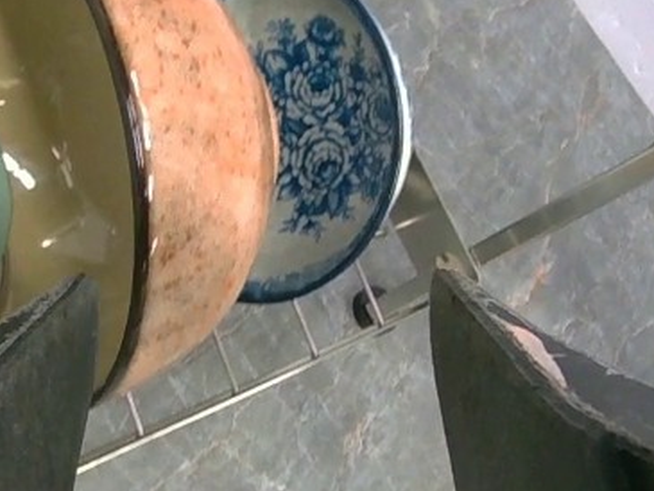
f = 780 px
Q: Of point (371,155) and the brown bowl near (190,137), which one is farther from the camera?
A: point (371,155)
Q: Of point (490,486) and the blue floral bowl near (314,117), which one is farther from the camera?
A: blue floral bowl near (314,117)
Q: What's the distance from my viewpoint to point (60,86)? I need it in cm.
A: 21.7
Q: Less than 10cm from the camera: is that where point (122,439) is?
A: no
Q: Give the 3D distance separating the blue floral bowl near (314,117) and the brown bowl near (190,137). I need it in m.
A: 0.119
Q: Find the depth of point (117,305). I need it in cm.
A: 18.5
